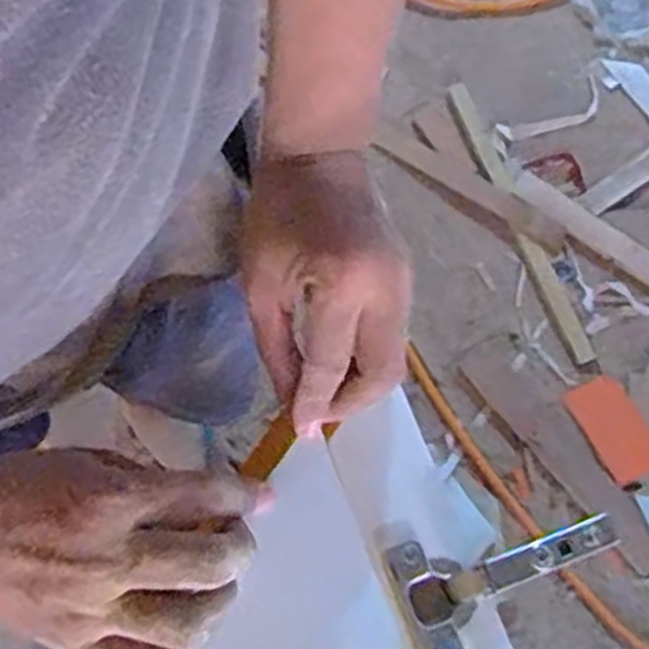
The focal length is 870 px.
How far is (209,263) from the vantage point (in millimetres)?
480

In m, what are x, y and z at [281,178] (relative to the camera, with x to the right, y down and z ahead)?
(-0.020, -0.068, 0.406)

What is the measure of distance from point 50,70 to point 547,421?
4.063 ft

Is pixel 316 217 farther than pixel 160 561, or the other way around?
pixel 316 217

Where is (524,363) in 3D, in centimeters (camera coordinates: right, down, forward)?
(31.7, 6.2, 138.8)

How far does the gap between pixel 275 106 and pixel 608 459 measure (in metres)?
1.08

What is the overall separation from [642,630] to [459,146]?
2.623 feet

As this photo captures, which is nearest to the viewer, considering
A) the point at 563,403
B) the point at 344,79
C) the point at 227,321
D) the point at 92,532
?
the point at 92,532

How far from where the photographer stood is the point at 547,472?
4.379ft

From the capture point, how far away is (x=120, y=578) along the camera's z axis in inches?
14.08

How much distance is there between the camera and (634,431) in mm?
1355

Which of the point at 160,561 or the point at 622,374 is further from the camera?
the point at 622,374

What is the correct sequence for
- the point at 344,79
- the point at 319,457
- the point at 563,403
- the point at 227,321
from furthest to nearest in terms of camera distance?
the point at 563,403 → the point at 227,321 → the point at 319,457 → the point at 344,79

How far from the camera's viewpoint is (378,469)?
17.85 inches

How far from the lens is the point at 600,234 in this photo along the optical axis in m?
1.43

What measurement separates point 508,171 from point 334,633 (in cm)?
115.9

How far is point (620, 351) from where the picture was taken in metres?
1.39

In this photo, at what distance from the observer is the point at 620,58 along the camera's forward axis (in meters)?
1.53

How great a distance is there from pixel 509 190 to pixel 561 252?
0.13 m

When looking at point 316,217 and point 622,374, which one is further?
point 622,374

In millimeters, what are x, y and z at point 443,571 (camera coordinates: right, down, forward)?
(60, 124, 440)

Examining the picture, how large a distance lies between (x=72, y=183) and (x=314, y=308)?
0.17 metres

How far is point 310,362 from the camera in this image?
1.319 feet
